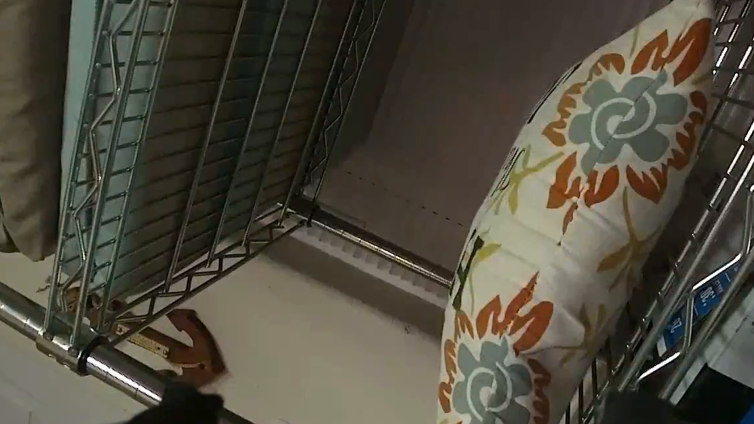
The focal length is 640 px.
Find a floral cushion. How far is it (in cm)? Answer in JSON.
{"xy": [574, 256], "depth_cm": 35.7}
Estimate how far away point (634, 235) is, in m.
0.363
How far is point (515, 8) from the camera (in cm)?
85.4
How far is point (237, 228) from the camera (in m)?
0.694
